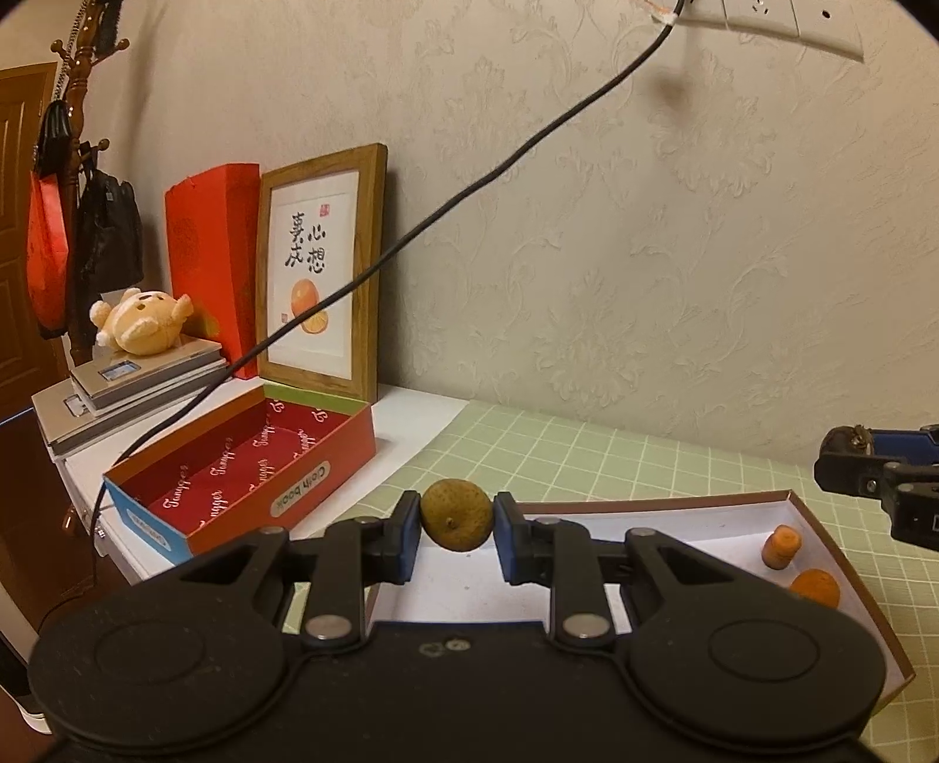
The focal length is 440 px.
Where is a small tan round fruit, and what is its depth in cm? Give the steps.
Pixel: (456, 513)
Opposite edges: (456, 479), (456, 552)
Size in the image = 552 − 479 = 73 px
Real size ≈ 2.5 cm
Distance from the camera = focal length × real size ÷ size in the image = 440 × 2.5 ÷ 73 = 15.1 cm
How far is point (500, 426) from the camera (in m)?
0.497
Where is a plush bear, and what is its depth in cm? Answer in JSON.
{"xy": [140, 323], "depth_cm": 57.8}
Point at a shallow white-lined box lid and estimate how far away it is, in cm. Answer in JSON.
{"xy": [647, 515], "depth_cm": 30.4}
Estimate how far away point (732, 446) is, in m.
0.453
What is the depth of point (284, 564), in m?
0.088
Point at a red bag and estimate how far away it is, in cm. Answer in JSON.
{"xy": [214, 259], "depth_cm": 62.4}
